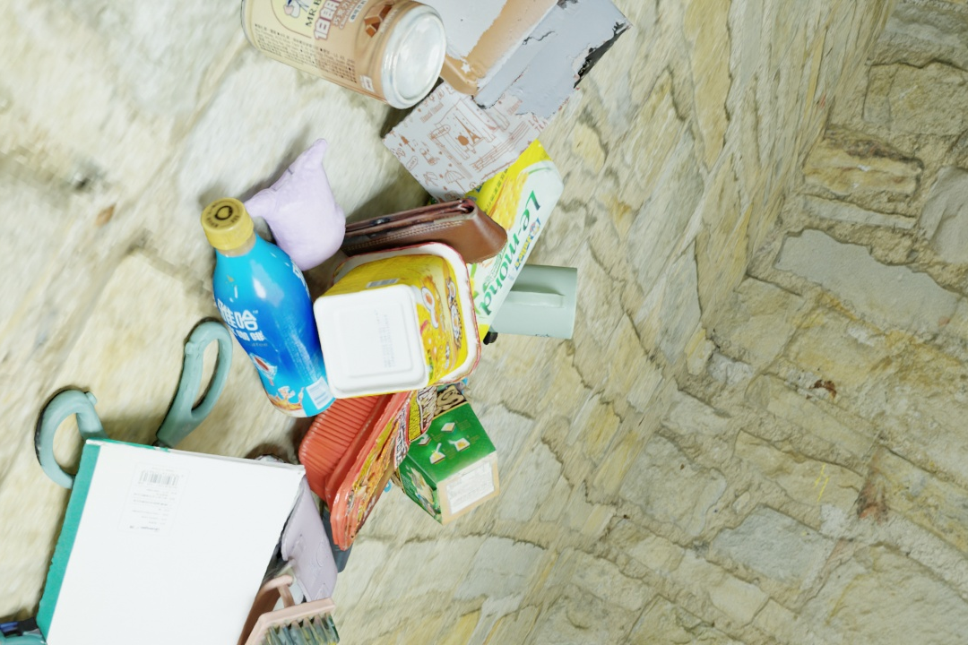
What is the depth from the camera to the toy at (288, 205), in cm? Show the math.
Edge pixels: (247, 211), (327, 142)
Physical size across the line of sight ≈ 7.7 cm
Apparent size = √((327 - 247)² + (211 - 142)²) = 106 px
Focal length ≈ 820 px
Distance from the camera = focal length × physical size / apparent size = 820 × 7.7 / 106 = 59.6 cm
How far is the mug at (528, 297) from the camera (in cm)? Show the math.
Edge pixels: (491, 324), (574, 323)
Physical size across the line of sight ≈ 9.3 cm
Apparent size = √((574 - 491)² + (324 - 323)²) = 83 px
Distance from the camera = focal length × physical size / apparent size = 820 × 9.3 / 83 = 91.9 cm
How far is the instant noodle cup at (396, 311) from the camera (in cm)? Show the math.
Edge pixels: (317, 335), (473, 307)
Physical size across the line of sight ≈ 12.2 cm
Apparent size = √((473 - 317)² + (335 - 307)²) = 158 px
Distance from the camera = focal length × physical size / apparent size = 820 × 12.2 / 158 = 63.3 cm
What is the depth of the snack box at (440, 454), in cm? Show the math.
Edge pixels: (439, 389), (492, 497)
Physical size across the line of sight ≈ 13.6 cm
Apparent size = √((492 - 439)² + (497 - 389)²) = 120 px
Distance from the camera = focal length × physical size / apparent size = 820 × 13.6 / 120 = 92.9 cm
